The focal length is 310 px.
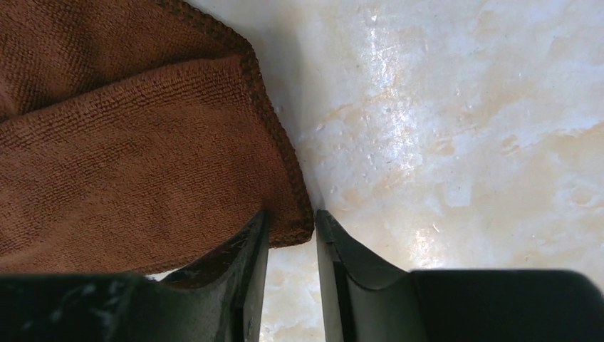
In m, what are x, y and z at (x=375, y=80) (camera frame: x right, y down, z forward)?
(0.029, -0.037, 0.123)

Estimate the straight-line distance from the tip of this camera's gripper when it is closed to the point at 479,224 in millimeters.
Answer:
93

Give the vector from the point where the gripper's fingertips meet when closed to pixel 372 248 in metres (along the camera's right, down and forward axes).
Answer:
(0.040, 0.019, 0.011)

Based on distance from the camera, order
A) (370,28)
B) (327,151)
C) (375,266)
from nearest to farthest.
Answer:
1. (375,266)
2. (370,28)
3. (327,151)

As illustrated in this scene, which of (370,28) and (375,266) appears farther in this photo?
(370,28)

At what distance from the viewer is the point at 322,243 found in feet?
0.370

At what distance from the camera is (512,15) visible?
0.370 feet

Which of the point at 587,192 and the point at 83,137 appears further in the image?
the point at 587,192

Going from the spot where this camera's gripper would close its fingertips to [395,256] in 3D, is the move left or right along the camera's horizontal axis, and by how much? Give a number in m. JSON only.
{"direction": "right", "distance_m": 0.053}

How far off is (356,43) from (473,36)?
4.4 centimetres

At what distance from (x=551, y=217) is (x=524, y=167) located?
3.5 centimetres

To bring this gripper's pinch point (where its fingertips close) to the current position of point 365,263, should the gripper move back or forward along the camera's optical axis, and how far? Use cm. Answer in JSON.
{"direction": "back", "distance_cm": 6.7}

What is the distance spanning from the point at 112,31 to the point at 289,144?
7.8 centimetres

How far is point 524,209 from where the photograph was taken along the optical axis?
149mm

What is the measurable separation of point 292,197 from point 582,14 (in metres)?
0.132

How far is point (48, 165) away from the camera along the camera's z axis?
0.125 metres

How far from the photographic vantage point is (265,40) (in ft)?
0.384

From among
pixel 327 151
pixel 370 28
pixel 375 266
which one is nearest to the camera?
pixel 375 266

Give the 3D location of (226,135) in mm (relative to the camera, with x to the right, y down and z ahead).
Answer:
(-31, -15, 126)

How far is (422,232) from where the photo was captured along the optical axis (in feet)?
0.510

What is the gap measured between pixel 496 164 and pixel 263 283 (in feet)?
0.378

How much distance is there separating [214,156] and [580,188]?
171 mm

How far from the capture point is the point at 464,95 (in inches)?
4.94

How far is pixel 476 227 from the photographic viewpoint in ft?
0.505

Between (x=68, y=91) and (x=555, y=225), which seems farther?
(x=555, y=225)

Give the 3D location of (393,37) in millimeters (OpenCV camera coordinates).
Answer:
(35, -52, 116)

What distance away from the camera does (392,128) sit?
13.2 centimetres
